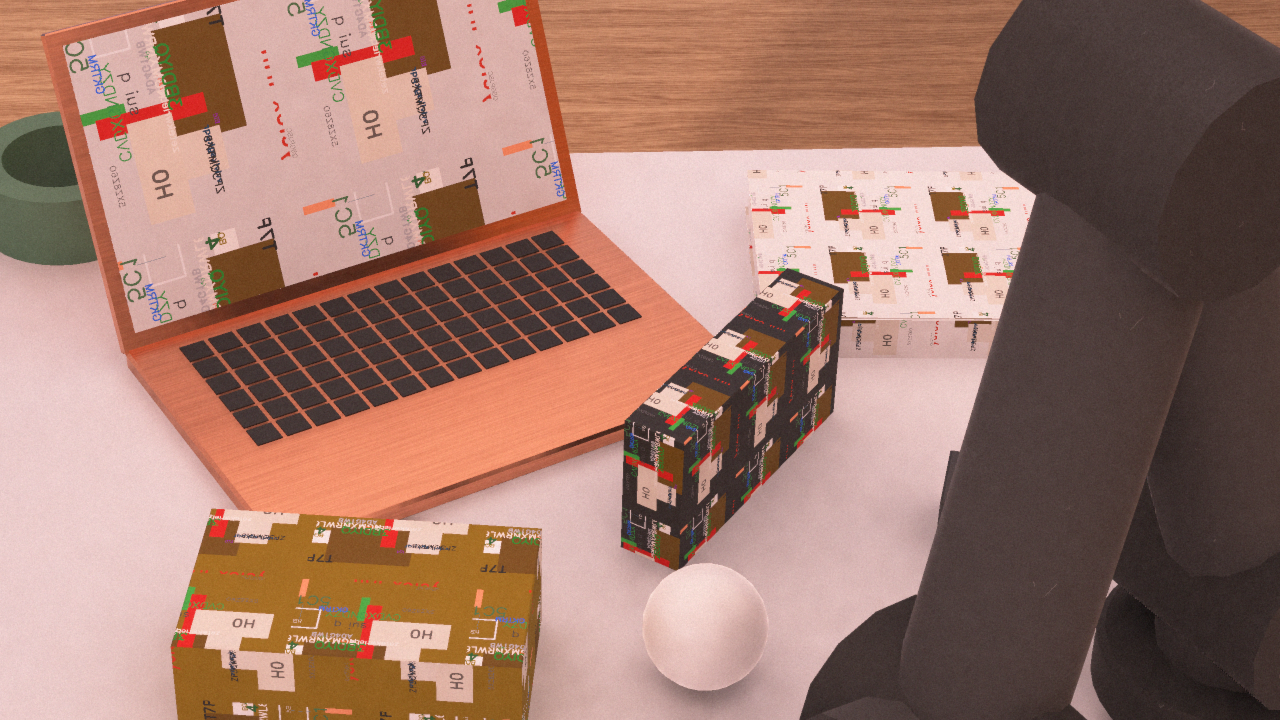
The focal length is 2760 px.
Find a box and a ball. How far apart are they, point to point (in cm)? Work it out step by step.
Box: pixel (729, 418), depth ≈ 153.0 cm
Ball: pixel (705, 627), depth ≈ 142.3 cm
Gap in the image plane ≈ 10.7 cm
Depth gap = 153.0 - 142.3 = 10.7 cm
Distance = √(gap in the image plane² + depth gap²) = √(10.7² + 10.7²) = 15.1 cm
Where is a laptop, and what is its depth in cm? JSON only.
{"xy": [355, 247], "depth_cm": 174.1}
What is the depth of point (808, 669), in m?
1.481
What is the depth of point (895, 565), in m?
1.552
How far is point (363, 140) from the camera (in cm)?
173.4
